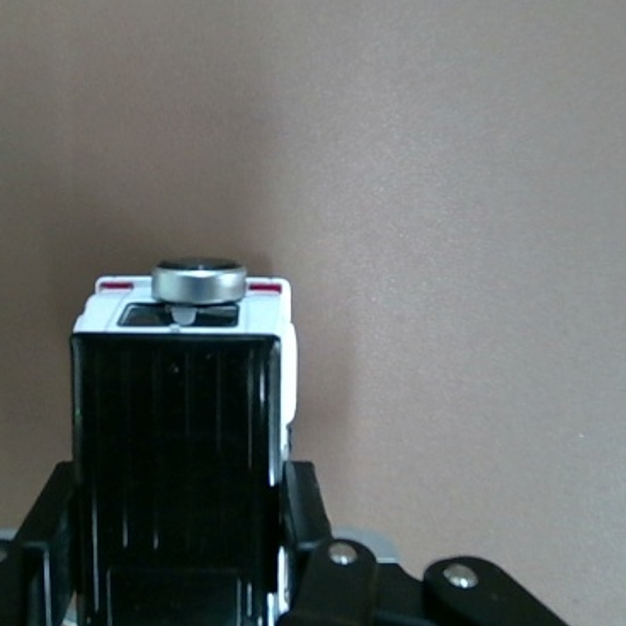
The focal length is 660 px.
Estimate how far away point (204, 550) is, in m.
0.130
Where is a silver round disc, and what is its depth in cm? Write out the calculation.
Pixel: (199, 283)
Edge pixels: (152, 283), (247, 283)
Apparent size = 247 - 152 = 95 px
Physical size: about 2.0 cm
Depth = focal length * physical size / apparent size = 660 * 2.0 / 95 = 13.9 cm
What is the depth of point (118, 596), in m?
0.131
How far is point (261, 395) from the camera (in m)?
0.128
